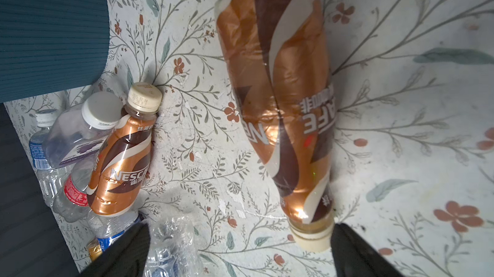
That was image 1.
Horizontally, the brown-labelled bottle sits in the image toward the left.
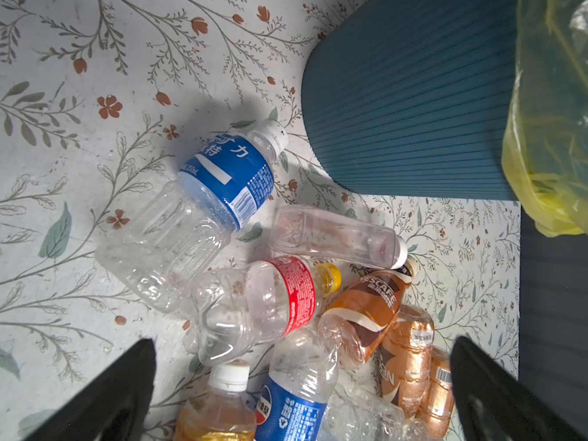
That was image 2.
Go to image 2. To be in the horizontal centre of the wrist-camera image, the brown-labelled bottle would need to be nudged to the left.
